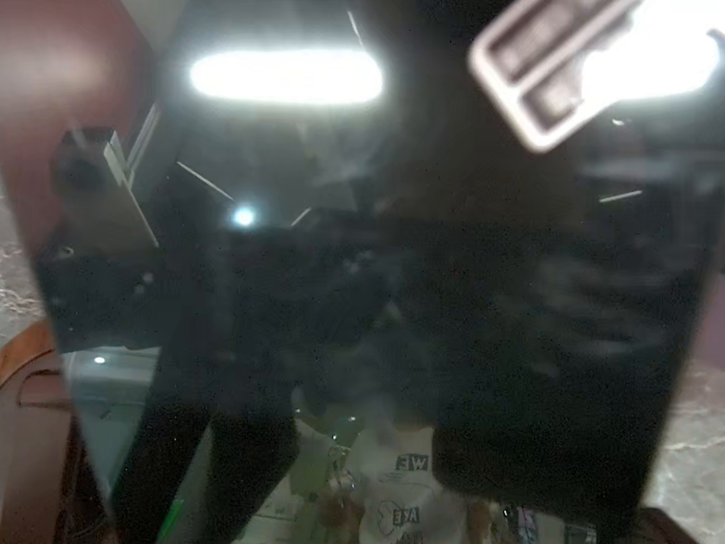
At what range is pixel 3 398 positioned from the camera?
17.4 centimetres

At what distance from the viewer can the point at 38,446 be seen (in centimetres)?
15.2

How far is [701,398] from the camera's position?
155 millimetres

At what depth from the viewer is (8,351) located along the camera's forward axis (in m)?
0.178

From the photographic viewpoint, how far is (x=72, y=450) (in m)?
0.153

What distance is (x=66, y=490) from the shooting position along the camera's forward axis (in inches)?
5.97

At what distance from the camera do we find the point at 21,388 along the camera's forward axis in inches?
6.60
